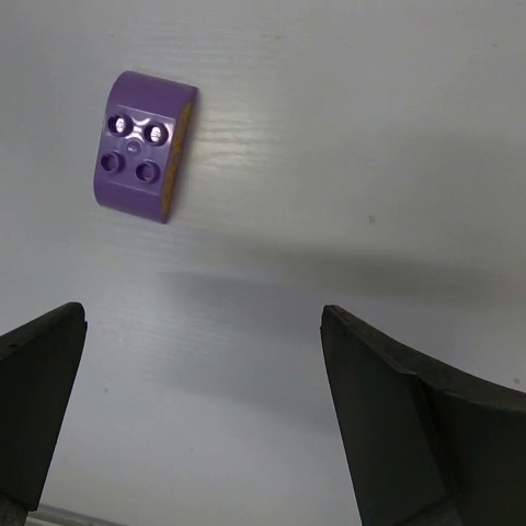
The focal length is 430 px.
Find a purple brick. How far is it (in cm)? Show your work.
Location: (145, 145)
Edge pixels: (126, 211), (157, 78)
Span in pixels = √((157 − 126)² + (211 − 78)²) = 137 px
Real span ≈ 5.9 cm
Depth = focal length × real span ÷ span in pixels = 430 × 5.9 ÷ 137 = 18.5 cm
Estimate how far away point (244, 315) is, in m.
0.208
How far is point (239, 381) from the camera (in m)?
0.216
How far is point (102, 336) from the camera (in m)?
0.225
